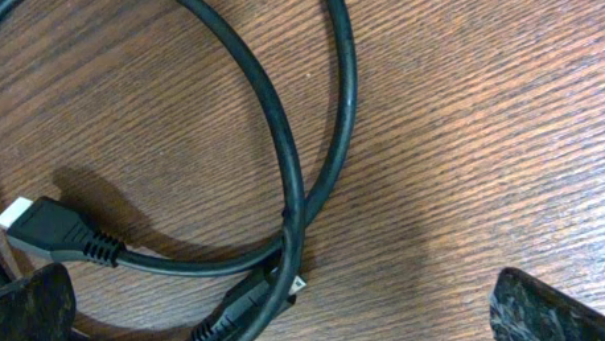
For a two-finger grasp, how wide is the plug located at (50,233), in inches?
~0.7 inches
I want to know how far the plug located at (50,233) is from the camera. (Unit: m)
~0.162 meters
